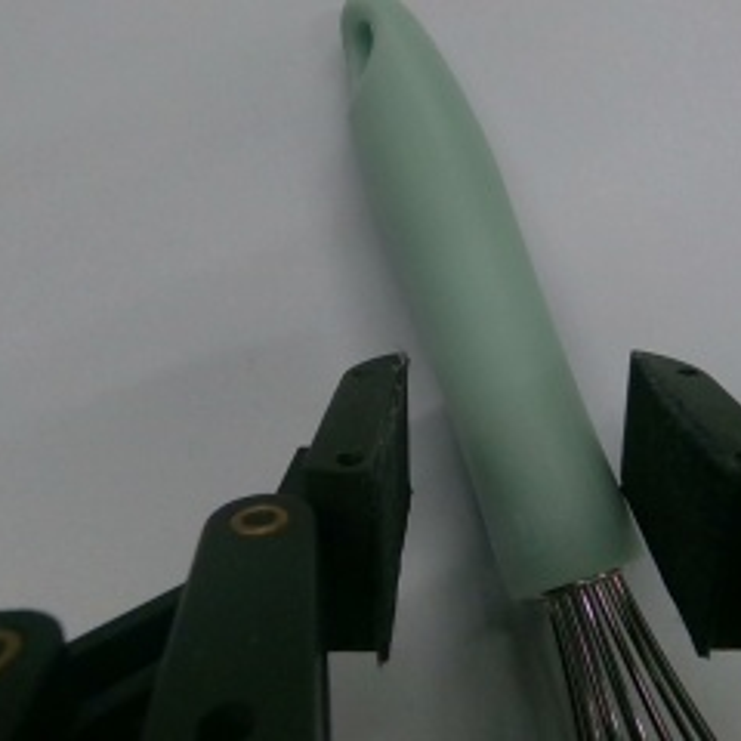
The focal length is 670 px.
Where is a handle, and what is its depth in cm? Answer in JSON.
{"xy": [535, 461], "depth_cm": 10.1}
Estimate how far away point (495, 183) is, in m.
0.117
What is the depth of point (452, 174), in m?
0.115
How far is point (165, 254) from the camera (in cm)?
13.4
